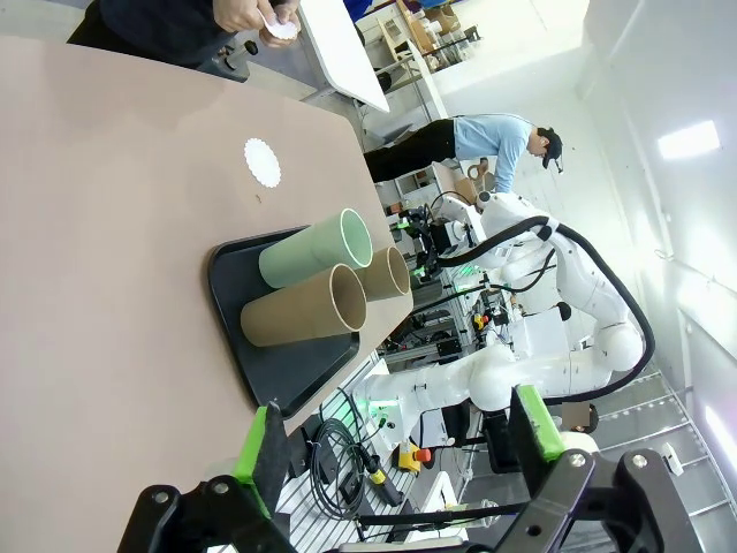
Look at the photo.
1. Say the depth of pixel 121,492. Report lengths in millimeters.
The depth is 326 millimeters.
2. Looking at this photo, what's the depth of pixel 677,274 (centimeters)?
About 369.2 centimeters from the camera.
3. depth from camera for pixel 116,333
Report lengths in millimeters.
About 381 millimeters.
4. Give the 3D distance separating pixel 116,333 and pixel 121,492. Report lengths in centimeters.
Straight line: 16.6 centimeters.
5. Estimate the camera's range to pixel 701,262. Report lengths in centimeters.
Depth: 307.5 centimeters.
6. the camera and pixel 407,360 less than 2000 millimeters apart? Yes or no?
No.
